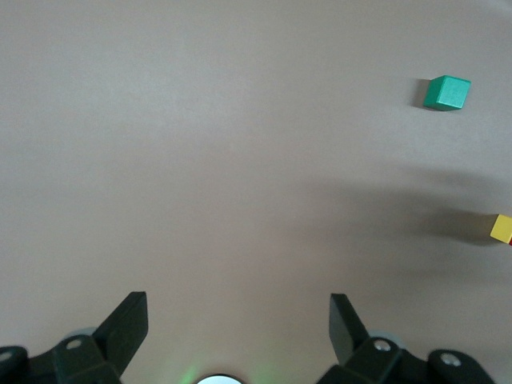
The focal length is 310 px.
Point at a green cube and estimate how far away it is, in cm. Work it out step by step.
Location: (446, 92)
Edge pixels: (443, 110), (451, 76)
Size in the image = sqrt((451 - 443)**2 + (110 - 76)**2) = 35 px
True size ~ 6.0 cm
Depth = focal length * true size / size in the image = 310 * 6.0 / 35 = 53.1 cm
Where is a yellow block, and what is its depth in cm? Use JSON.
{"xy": [498, 230], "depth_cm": 62.5}
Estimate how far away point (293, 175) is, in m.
0.627
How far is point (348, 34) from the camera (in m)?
0.574
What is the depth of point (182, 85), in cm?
59.9
